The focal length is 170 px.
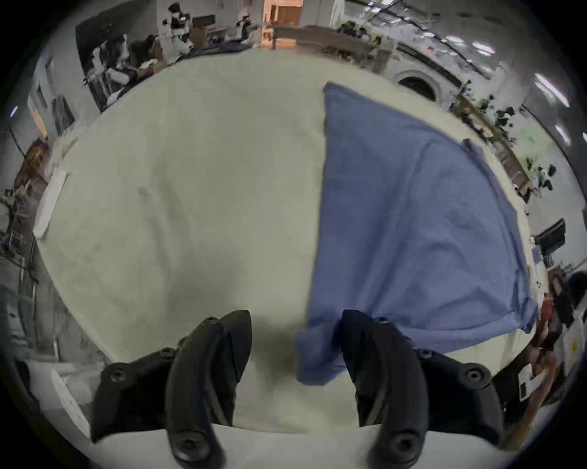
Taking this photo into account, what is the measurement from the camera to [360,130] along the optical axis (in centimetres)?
22.7

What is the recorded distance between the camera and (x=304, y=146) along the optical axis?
0.647ft

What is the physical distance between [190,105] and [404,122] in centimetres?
42.1

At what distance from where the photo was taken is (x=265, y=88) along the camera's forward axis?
25.1cm

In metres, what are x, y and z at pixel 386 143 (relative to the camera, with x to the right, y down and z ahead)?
(0.146, -0.145, 0.227)

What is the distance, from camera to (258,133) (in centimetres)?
19.3

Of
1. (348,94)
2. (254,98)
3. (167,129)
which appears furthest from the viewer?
(348,94)

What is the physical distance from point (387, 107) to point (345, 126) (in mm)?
204

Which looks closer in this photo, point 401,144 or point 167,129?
point 167,129

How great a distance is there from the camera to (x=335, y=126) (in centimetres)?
22.2

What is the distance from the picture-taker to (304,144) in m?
0.198

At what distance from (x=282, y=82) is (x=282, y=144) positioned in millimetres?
222

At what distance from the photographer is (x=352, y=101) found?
0.889 feet

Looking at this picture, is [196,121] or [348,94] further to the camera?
[348,94]

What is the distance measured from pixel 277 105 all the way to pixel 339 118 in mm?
101

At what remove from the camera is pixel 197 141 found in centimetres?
18.4

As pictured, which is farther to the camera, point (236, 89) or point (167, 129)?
point (236, 89)

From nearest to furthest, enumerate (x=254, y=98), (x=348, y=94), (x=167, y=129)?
(x=167, y=129)
(x=254, y=98)
(x=348, y=94)

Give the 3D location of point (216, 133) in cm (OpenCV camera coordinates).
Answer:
(-10.1, -13.3, 18.9)

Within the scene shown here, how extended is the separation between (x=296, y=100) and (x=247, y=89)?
0.101 metres

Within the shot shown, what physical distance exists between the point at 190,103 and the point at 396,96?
573 millimetres

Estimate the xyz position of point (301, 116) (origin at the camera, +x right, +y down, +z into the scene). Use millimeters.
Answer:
(11, -175, 218)

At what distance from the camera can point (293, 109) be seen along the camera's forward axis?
0.733 feet
